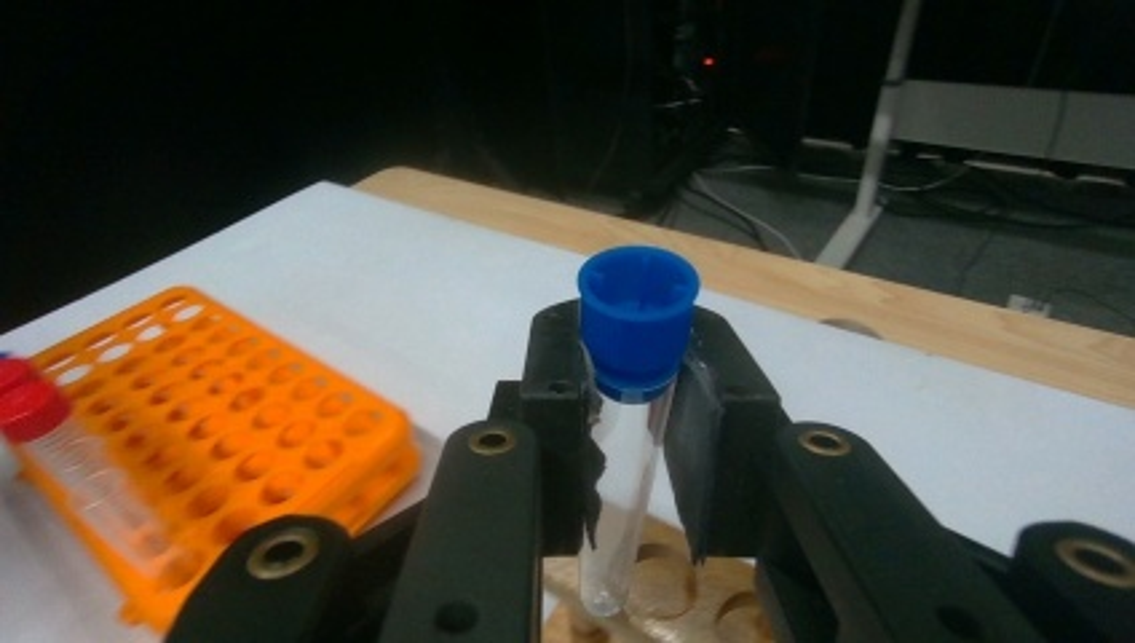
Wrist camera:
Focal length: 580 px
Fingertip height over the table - 17.3 centimetres
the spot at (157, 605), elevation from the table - 4.9 centimetres
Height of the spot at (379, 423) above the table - 4.2 centimetres
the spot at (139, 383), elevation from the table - 4.5 centimetres
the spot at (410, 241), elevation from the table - 0.0 centimetres
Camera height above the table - 24.8 centimetres
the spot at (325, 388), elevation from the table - 4.8 centimetres
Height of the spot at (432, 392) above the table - 0.0 centimetres
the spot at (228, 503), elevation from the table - 4.9 centimetres
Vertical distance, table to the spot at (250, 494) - 4.9 centimetres
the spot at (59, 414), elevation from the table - 11.3 centimetres
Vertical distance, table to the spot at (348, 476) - 4.6 centimetres
